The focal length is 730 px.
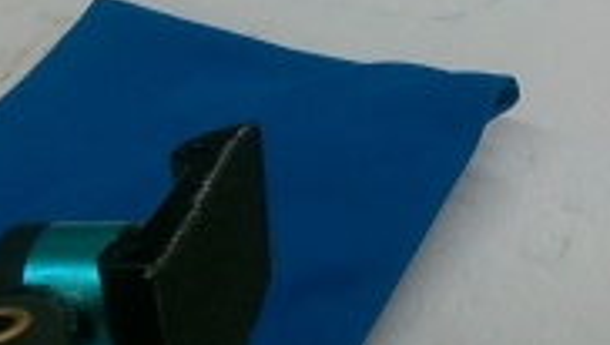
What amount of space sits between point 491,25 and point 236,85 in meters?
0.092

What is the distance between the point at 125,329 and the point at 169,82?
19.6 cm

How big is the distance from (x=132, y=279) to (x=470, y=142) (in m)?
0.150

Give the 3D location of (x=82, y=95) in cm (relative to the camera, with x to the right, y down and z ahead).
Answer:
(-7.7, -2.7, 27.2)

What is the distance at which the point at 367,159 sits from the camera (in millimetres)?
215

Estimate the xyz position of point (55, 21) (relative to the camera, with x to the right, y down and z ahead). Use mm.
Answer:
(-100, -62, 315)

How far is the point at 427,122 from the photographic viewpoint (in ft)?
0.712

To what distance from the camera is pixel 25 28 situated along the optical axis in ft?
1.042

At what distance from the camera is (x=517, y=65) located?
23.7 centimetres

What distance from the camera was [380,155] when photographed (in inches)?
8.46

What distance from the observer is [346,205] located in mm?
208

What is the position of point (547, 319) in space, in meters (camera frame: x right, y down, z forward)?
(0.061, 0.037, 0.176)

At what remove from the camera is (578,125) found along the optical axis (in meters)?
0.214

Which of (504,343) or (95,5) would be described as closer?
(504,343)

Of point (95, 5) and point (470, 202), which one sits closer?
point (470, 202)

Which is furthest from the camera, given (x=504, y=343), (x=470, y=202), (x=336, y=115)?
(x=336, y=115)

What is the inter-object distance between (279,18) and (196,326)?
214 millimetres

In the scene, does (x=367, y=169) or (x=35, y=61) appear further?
(x=35, y=61)

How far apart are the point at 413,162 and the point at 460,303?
4.5 cm

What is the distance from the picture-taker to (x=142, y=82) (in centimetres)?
26.8

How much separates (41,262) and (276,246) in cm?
12.3

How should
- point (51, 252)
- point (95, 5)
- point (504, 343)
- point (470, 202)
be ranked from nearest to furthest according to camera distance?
point (51, 252) < point (504, 343) < point (470, 202) < point (95, 5)

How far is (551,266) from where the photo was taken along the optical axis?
0.185 meters
